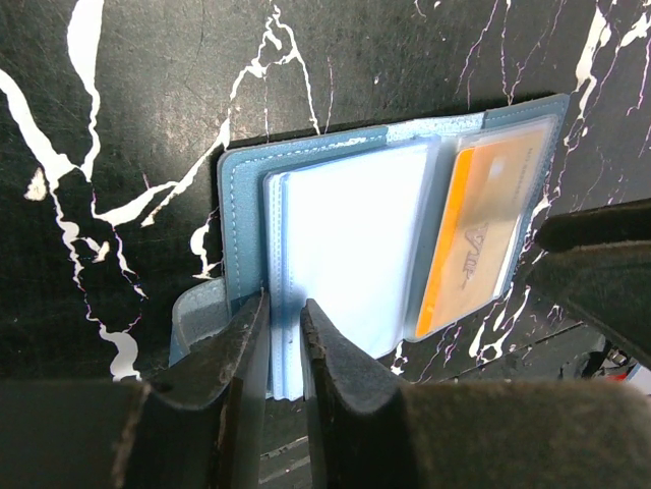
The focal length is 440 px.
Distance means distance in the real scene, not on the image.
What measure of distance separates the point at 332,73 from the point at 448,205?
0.231 feet

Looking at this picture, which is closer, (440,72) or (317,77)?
(317,77)

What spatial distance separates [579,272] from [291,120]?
10.2 centimetres

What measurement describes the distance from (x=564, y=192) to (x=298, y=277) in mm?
164

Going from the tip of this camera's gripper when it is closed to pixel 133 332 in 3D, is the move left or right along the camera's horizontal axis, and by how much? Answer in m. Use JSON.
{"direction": "left", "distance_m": 0.044}

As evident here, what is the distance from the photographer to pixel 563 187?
0.771ft

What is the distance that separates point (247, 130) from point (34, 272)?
6.7cm

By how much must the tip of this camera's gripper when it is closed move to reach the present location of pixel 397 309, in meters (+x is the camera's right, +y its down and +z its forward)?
(0.044, 0.008, 0.037)

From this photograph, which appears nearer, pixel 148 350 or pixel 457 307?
pixel 148 350

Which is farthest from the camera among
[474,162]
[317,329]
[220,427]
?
[474,162]

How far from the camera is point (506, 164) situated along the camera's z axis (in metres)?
0.180

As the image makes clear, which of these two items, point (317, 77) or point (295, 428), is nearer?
point (317, 77)

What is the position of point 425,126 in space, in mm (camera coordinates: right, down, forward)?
(34, -40, 155)

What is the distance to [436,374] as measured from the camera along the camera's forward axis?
256 mm

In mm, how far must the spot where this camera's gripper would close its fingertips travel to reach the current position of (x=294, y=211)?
33

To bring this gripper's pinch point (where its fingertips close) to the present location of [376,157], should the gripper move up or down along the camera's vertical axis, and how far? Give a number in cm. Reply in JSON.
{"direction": "up", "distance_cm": 4.8}

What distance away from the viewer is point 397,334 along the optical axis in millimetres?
195

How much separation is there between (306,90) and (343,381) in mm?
85

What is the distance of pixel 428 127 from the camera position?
156mm

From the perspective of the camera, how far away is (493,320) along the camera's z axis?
0.263m

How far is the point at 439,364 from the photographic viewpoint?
25.2 centimetres

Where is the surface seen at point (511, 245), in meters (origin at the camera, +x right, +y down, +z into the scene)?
(0.087, 0.000, 0.214)

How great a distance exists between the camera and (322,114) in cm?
13.3

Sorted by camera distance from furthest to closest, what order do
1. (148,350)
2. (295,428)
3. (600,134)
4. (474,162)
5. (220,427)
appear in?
1. (600,134)
2. (295,428)
3. (474,162)
4. (148,350)
5. (220,427)

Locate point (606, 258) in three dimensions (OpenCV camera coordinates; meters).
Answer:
(0.086, 0.004, 0.141)

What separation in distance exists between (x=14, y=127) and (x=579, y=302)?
16.7cm

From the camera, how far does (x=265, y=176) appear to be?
0.128m
